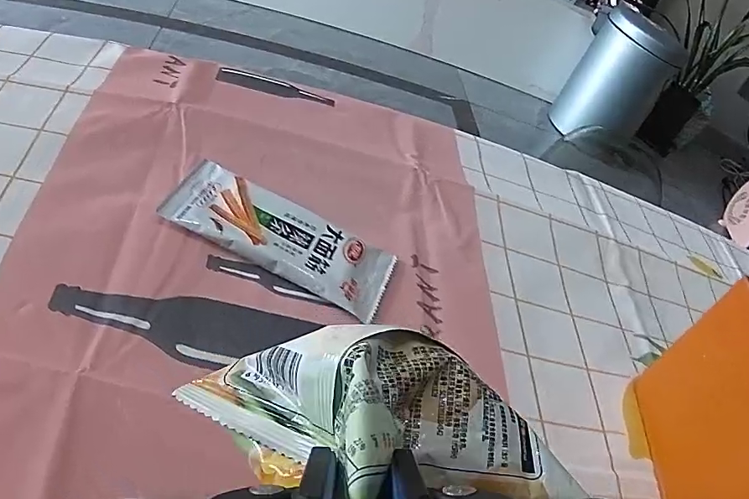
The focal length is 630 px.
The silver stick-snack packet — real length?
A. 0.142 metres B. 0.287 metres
A
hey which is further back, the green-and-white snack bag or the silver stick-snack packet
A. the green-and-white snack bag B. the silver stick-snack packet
B
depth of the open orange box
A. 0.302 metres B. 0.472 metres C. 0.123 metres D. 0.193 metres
A
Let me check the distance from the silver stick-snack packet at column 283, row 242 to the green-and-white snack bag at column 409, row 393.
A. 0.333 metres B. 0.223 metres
B
